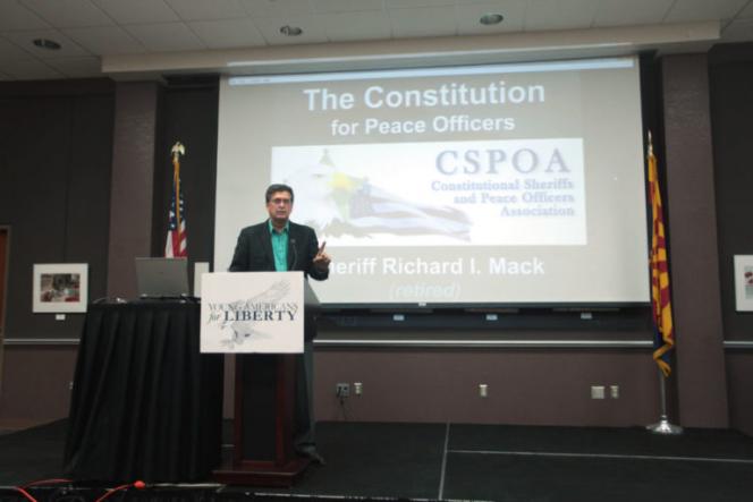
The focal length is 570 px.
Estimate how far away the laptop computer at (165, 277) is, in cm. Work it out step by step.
Endpoints: (136, 277), (188, 277)
Actual span: about 28.6 cm
Span in pixels = 188 - 136 = 52 px
Depth = focal length * actual span / span in pixels = 570 * 28.6 / 52 = 313.5 cm
